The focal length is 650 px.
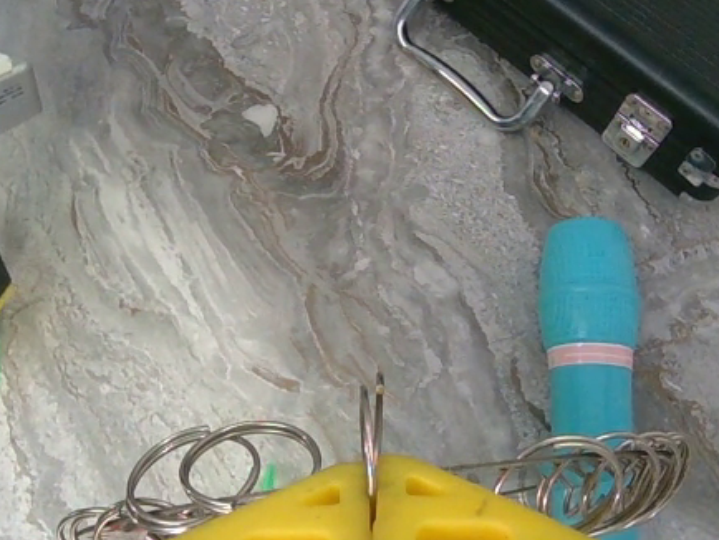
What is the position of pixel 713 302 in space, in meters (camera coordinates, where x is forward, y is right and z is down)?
(0.328, 0.181, 0.016)

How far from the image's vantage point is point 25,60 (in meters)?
0.372

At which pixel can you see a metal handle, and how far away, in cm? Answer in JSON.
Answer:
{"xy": [458, 81], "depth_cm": 36.6}

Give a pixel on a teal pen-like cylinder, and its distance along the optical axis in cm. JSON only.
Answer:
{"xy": [590, 313], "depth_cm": 27.9}

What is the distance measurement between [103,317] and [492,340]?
0.189 m

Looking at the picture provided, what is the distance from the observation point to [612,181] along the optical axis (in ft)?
1.158

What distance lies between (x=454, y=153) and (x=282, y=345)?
142 millimetres

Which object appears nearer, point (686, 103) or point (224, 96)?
point (686, 103)

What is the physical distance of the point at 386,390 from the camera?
30.5cm

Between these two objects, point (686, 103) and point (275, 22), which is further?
point (275, 22)

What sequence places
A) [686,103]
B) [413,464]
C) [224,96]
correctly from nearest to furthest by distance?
[413,464] → [686,103] → [224,96]

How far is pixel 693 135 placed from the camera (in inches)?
11.95

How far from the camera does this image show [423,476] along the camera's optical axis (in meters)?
0.085

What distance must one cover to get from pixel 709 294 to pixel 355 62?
0.232 meters

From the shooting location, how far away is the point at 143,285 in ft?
1.055

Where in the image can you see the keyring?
(373,421)

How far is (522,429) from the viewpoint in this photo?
300mm

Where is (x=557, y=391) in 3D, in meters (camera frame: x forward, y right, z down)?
(0.284, 0.087, 0.053)

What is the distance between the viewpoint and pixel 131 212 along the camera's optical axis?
0.337m

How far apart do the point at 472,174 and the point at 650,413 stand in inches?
5.86
